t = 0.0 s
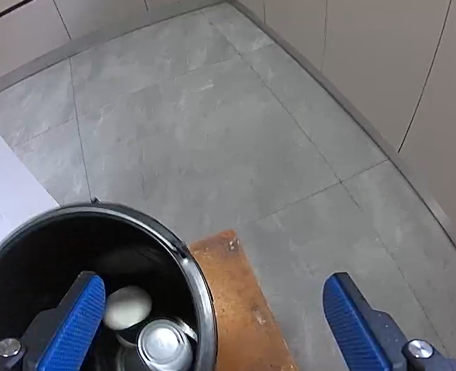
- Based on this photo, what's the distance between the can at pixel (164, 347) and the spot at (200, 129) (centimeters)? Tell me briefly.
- About 98.6 centimeters.
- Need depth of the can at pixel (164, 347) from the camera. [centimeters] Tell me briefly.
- The depth is 35.8 centimeters.
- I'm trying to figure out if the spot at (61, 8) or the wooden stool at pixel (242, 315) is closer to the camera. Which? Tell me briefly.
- The wooden stool at pixel (242, 315), it seems.
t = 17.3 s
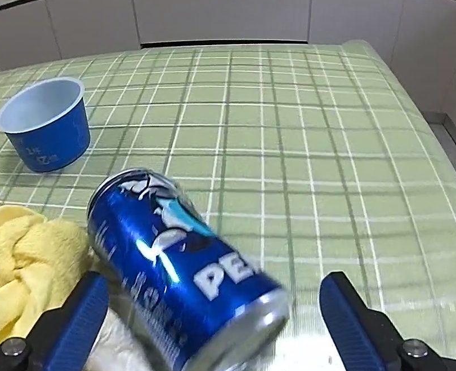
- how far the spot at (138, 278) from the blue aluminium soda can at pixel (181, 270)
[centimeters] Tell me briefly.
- 2.1 centimeters
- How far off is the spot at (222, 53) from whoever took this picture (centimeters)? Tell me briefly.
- 40.1 centimeters from the camera.
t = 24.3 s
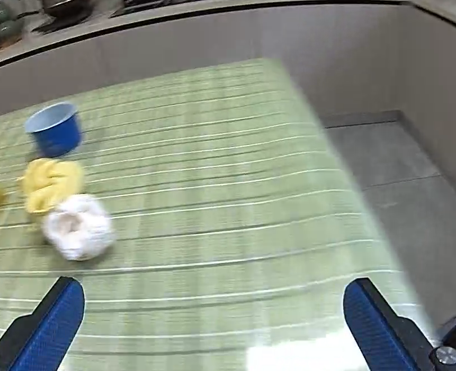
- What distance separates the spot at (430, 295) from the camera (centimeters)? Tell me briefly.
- Depth: 110.2 centimeters.
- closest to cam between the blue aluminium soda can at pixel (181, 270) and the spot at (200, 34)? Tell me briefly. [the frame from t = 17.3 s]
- The nearer one is the blue aluminium soda can at pixel (181, 270).
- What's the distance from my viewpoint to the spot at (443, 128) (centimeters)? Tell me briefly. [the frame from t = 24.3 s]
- Looks like 149.8 centimeters.
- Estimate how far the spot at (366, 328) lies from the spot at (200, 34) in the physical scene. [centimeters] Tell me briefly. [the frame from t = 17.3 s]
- I get 152.6 centimeters.
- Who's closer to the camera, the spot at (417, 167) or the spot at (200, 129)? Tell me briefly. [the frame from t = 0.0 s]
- Pretty sure it's the spot at (417, 167).
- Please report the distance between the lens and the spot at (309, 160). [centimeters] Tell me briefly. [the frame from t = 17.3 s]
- Around 26.7 centimeters.
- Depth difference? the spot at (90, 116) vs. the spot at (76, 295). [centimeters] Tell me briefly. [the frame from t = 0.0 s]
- The gap is 127.9 centimeters.
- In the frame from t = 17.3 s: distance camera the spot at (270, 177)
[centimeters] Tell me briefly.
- About 25.5 centimeters from the camera.
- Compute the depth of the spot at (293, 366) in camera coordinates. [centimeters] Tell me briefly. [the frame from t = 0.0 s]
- Its depth is about 42.8 centimeters.
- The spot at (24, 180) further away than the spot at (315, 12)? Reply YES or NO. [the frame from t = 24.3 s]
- NO.
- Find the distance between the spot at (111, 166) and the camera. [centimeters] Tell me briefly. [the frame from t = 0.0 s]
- Looks like 120.9 centimeters.
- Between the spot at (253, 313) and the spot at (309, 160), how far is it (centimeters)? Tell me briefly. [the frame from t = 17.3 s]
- Looks like 17.0 centimeters.
